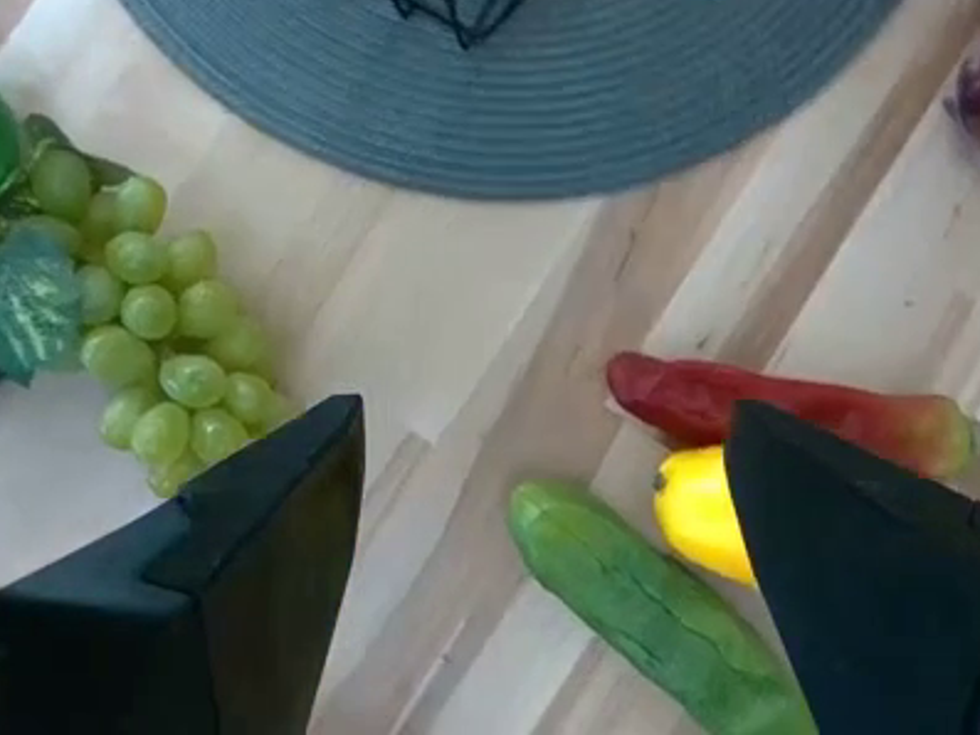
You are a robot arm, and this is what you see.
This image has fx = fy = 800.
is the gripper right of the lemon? no
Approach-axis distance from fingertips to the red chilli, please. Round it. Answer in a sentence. In the pointing direction, the distance still to close between the jaws and the red chilli is 0.15 m.
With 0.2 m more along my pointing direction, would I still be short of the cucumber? no
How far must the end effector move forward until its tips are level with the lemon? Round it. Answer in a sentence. Ignoring sideways offset, the lemon is ahead of the fingertips along the gripper's pointing direction by 0.13 m.
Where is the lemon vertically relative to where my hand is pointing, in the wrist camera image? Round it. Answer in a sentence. The up/down offset of the lemon from the tool axis, in the gripper's own frame, is 0.10 m down.
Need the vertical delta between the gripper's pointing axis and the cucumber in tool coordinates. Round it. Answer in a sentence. To line the gripper up with the cucumber in its own frame, it must move 0.13 m down.
